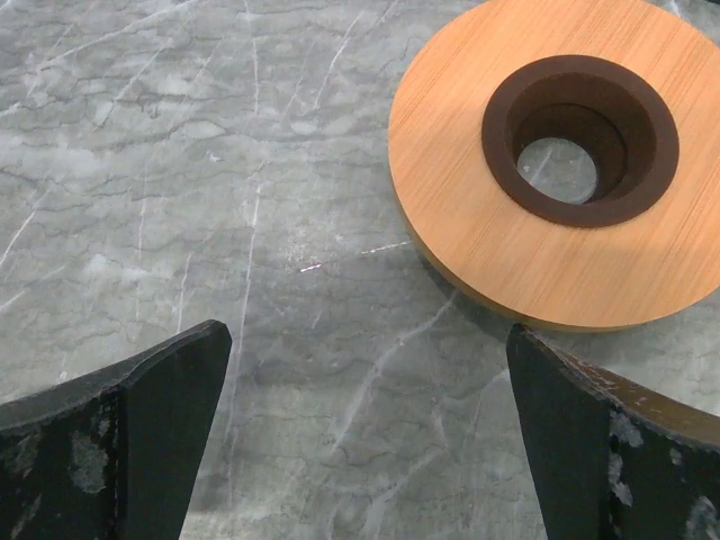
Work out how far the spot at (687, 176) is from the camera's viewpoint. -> The range from the camera to the spot at (687, 176) is 5.6 inches.
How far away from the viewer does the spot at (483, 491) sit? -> The z-distance from the camera to the spot at (483, 491) is 5.8 inches.
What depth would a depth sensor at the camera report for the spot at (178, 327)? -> The spot at (178, 327) has a depth from the camera of 6.7 inches.
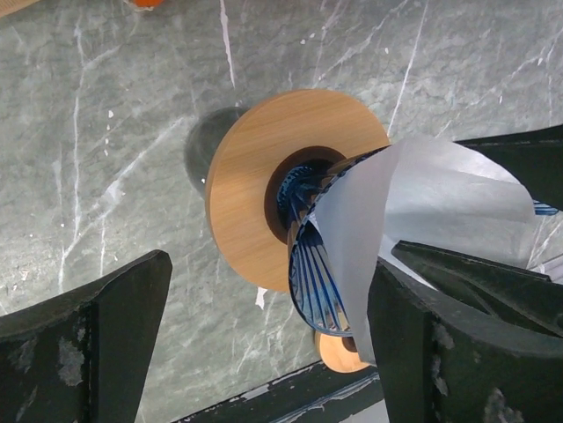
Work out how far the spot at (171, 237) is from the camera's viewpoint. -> The range from the camera to the spot at (171, 237) is 13.4 inches.
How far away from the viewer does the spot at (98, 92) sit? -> The z-distance from the camera to the spot at (98, 92) is 11.1 inches.
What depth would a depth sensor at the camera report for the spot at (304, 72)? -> The spot at (304, 72) has a depth from the camera of 13.6 inches.
